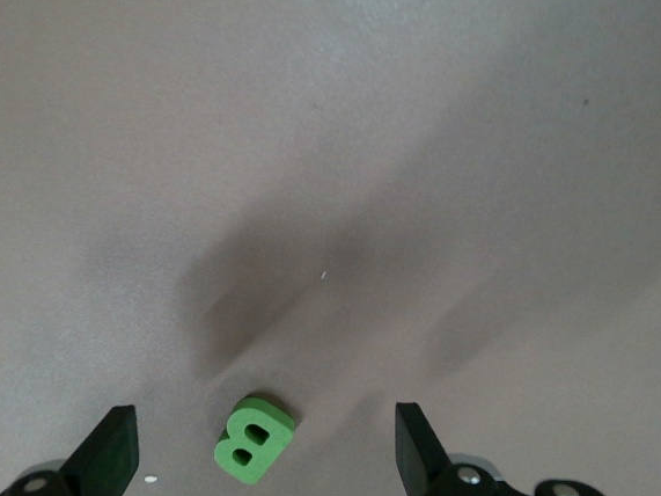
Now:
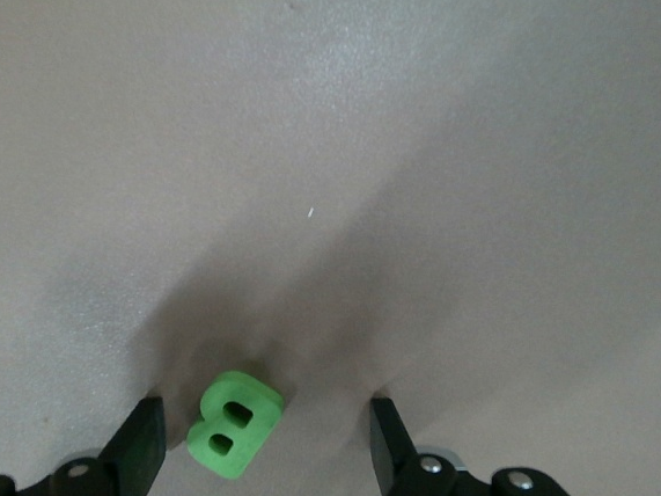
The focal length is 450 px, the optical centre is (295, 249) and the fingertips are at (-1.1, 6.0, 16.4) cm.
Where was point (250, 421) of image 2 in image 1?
[267, 440]
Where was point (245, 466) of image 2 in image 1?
[261, 475]
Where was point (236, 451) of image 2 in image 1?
[254, 462]
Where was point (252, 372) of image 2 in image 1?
[271, 399]
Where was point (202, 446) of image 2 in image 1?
[226, 457]
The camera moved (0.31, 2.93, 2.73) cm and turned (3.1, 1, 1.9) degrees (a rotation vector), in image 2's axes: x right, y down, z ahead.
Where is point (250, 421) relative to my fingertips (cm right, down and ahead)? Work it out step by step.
Same point in image 1: (267, 440)
Lens distortion: small
Corrected for the turn = (267, 440) rotated by (-3.1, -1, -1.9) degrees = (265, 471)
Parallax in y = 471 - 421 = 50 px
Pixels from centre = 471 - 249 = 222 px
Depth = (focal length · move down - pixels from centre · move ahead) / parallax = (450 · 2.93 - 222 · 2.73) / 50 = (1318.5 - 606.06) / 50 = 712.44 / 50 = 14.2 cm
Right of the camera = (x - centre x) · depth / focal length = (250 - 295) · 14.2 / 450 = -1.4 cm
Down from the camera = (y - centre y) · depth / focal length = (421 - 249) · 14.2 / 450 = 5.4 cm
From the fingertips = (right, down, depth) - fingertips = (-1.4, 5.4, 14.2) - (-1.1, 6.0, 16.4) = (-0.3, -0.6, -2.2) cm
Between the fingers? yes
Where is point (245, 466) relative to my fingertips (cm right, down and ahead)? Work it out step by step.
Same point in image 1: (261, 475)
Lens distortion: small
Corrected for the turn = (261, 475) rotated by (-3.1, -1, -1.9) degrees = (260, 508)
Parallax in y = 508 - 466 = 42 px
Pixels from centre = 508 - 249 = 259 px
Depth = (focal length · move down - pixels from centre · move ahead) / parallax = (450 · 2.93 - 259 · 2.73) / 42 = (1318.5 - 707.07) / 42 = 611.43 / 42 = 14.6 cm
Right of the camera = (x - centre x) · depth / focal length = (245 - 295) · 14.6 / 450 = -1.6 cm
Down from the camera = (y - centre y) · depth / focal length = (466 - 249) · 14.6 / 450 = 7.0 cm
From the fingertips = (right, down, depth) - fingertips = (-1.6, 7.0, 14.6) - (-1.1, 6.0, 16.4) = (-0.5, 1.0, -1.8) cm
Between the fingers? yes
